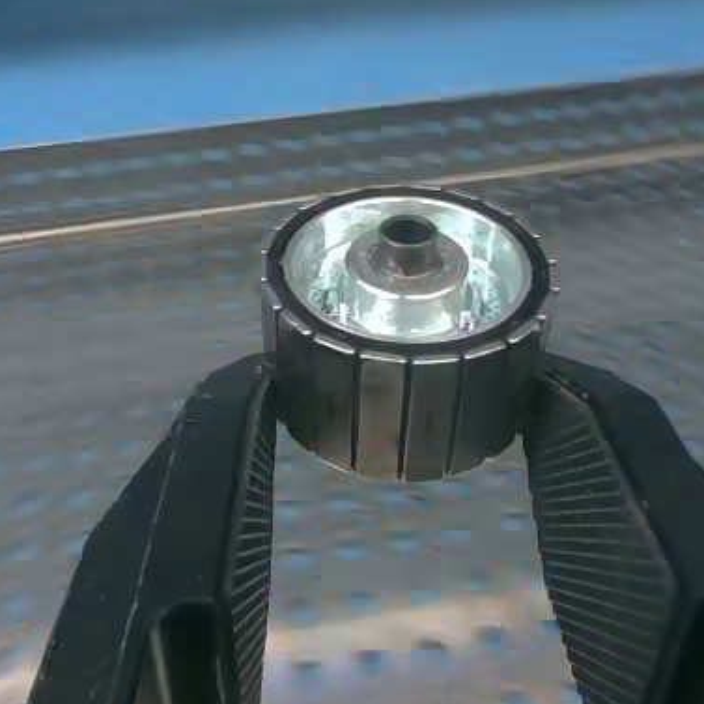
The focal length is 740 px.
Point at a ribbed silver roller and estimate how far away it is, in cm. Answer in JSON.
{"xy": [409, 295], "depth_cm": 8.7}
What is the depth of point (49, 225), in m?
0.316
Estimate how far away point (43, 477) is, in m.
0.239
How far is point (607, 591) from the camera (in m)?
0.070
